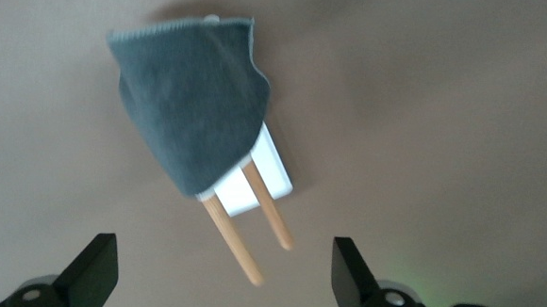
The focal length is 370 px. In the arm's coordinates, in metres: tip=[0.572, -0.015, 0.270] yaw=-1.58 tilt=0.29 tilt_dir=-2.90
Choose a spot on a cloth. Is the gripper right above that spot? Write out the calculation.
Cloth: at (190, 101)
Spot straight below the gripper: (221, 126)
Gap right in the image ≈ -0.023 m
Gap up in the image ≈ 0.027 m
Image right, in the arm's axes = (cos(yaw), sin(yaw)) = (cos(-1.58), sin(-1.58)) = (-0.009, -1.000)
Image up, in the arm's axes = (-sin(yaw), cos(yaw)) = (1.000, -0.009)
Move = gap right × image right + gap up × image up = -0.023 × (-0.009, -1.000) + 0.027 × (1.000, -0.009) = (0.027, 0.023) m
Goal = tip + move = (0.572, -0.015) + (0.027, 0.023) = (0.599, 0.008) m
Distance to move = √(0.027² + 0.023²) = 0.035 m
Lined up (within 0.02 m)? 0.035 ≥ 0.02, so no
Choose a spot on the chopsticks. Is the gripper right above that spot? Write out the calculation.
Chopsticks: at (231, 239)
Spot straight below the gripper: (221, 126)
Gap right in the image ≈ 0.004 m
Gap up in the image ≈ -0.111 m
Image right, in the arm's axes = (cos(yaw), sin(yaw)) = (cos(-1.58), sin(-1.58)) = (-0.009, -1.000)
Image up, in the arm's axes = (-sin(yaw), cos(yaw)) = (1.000, -0.009)
Move = gap right × image right + gap up × image up = 0.004 × (-0.009, -1.000) + (-0.111) × (1.000, -0.009) = (-0.111, -0.003) m
Goal = tip + move = (0.572, -0.015) + (-0.111, -0.003) = (0.461, -0.018) m
Distance to move = √((-0.111)² + (-0.003)²) = 0.111 m
Lined up (within 0.02 m)? 0.111 ≥ 0.02, so no
